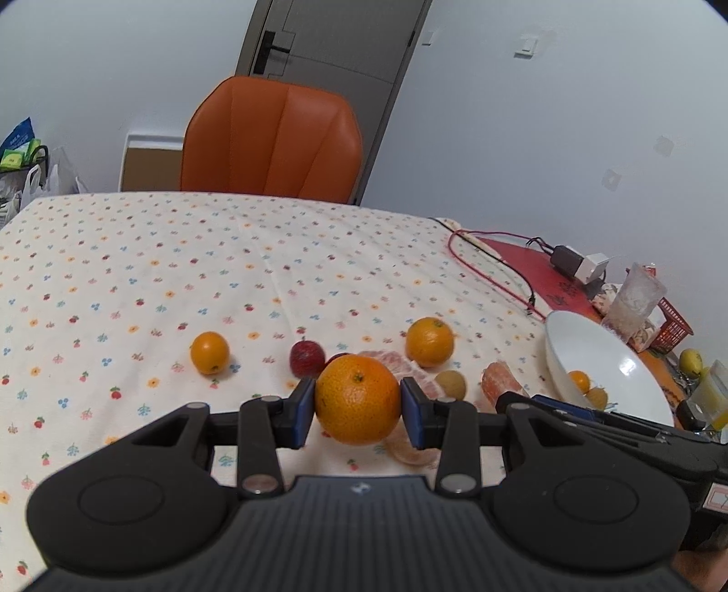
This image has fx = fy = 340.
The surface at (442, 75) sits 53 in from the camera.
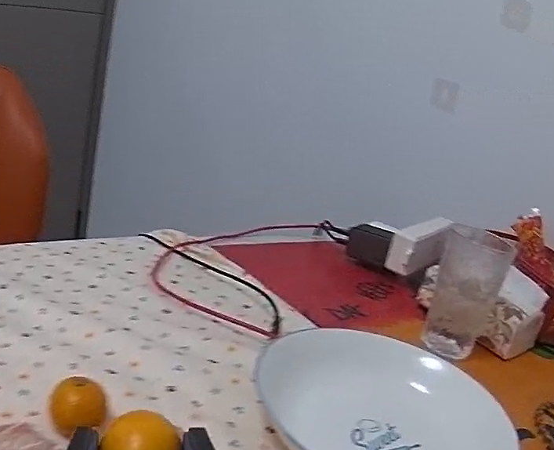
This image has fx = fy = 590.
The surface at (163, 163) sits 69 in from the camera.
